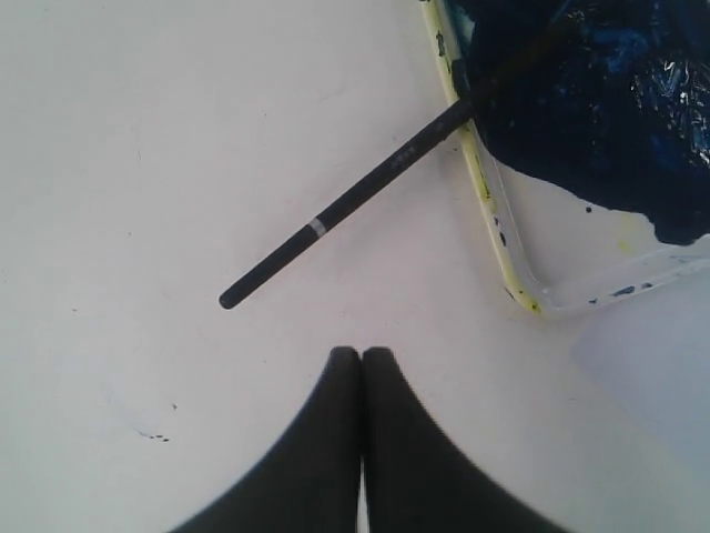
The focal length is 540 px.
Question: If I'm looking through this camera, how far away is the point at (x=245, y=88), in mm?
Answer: Close to 287 mm.

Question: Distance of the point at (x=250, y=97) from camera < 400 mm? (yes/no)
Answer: yes

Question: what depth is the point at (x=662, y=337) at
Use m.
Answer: 0.317 m from the camera.

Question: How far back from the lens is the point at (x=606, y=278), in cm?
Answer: The point at (x=606, y=278) sits about 30.9 cm away.

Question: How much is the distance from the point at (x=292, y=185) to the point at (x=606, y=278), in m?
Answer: That's roughly 0.183 m.

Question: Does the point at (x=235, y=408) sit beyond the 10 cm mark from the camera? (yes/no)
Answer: yes

